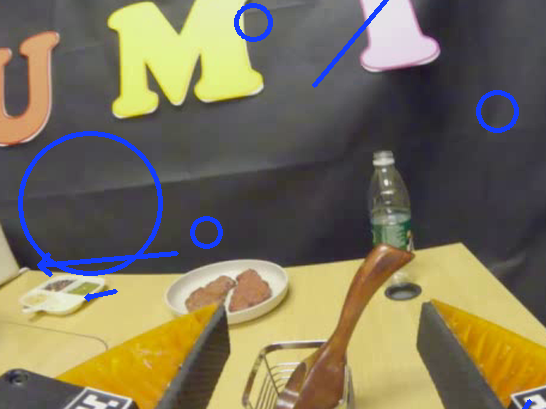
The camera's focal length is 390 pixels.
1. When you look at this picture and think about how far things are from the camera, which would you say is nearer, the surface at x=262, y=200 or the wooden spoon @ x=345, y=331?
the wooden spoon @ x=345, y=331
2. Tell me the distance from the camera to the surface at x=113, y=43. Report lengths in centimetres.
roughly 77.9 cm
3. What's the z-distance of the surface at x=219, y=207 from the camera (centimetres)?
roughly 81.6 cm
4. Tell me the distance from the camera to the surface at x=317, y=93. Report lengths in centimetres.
roughly 74.4 cm
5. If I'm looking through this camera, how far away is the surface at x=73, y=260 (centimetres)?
roughly 87.2 cm
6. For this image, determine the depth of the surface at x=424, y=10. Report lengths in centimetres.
roughly 65.6 cm
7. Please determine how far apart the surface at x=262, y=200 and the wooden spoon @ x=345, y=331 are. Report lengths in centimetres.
roughly 54.6 cm
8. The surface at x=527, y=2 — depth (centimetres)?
roughly 60.4 cm
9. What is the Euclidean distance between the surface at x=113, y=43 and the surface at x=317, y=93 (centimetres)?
roughly 51.1 cm
